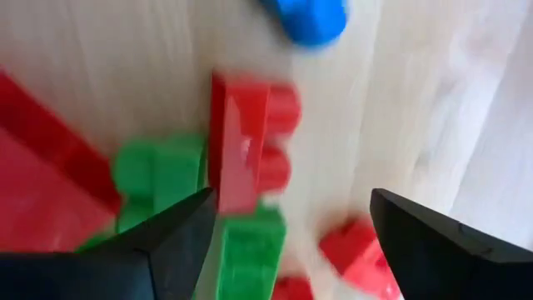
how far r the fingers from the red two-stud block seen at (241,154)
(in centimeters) 2.9 centimeters
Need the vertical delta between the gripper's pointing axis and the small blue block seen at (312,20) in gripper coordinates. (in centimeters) 6.7 centimeters up
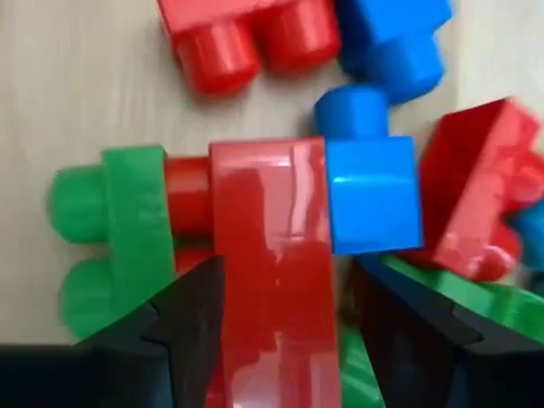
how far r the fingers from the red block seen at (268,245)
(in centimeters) 1.0 centimeters
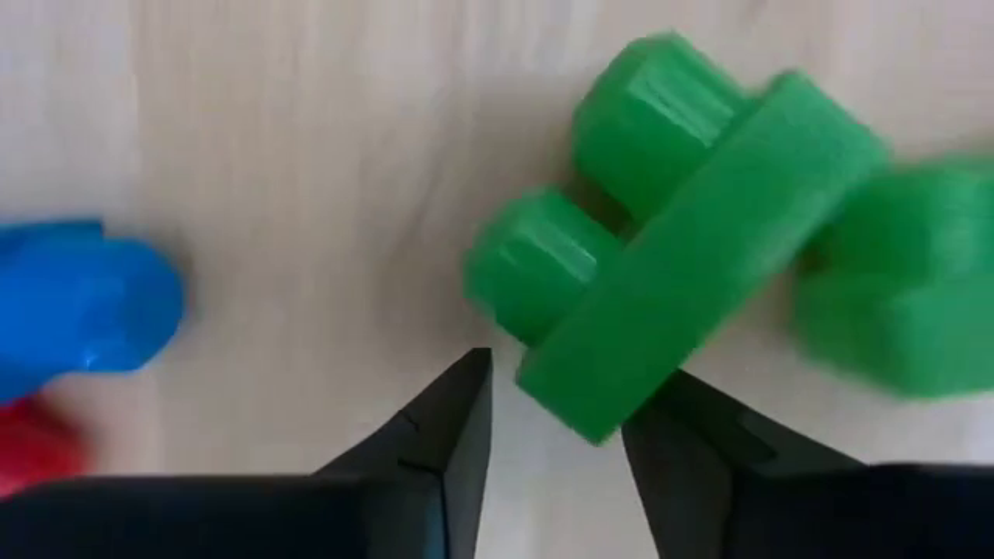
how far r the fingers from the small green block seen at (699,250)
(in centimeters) 4.8 centimeters
